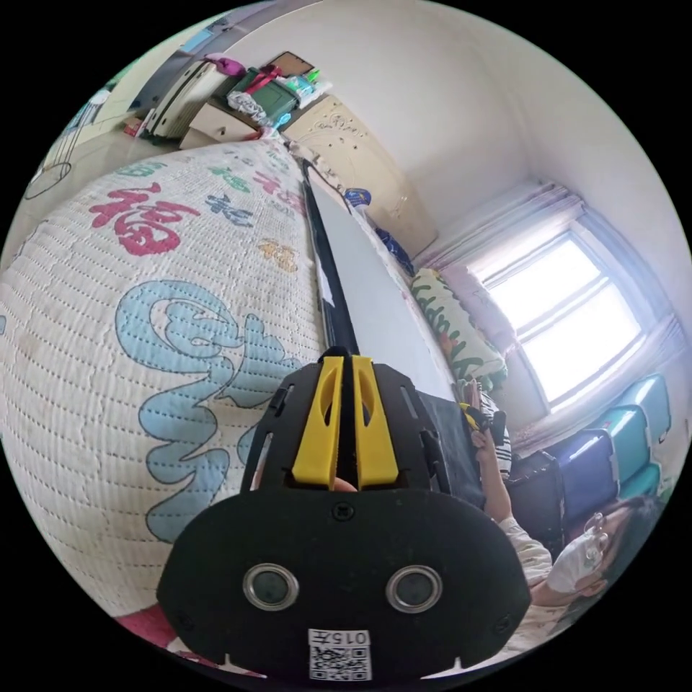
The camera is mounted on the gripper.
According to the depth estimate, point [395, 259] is 2.08 metres from the camera.
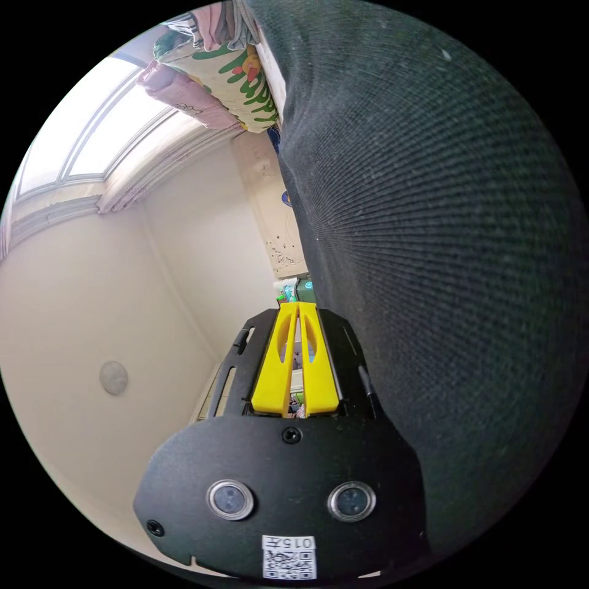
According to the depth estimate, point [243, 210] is 2.24 metres from the camera.
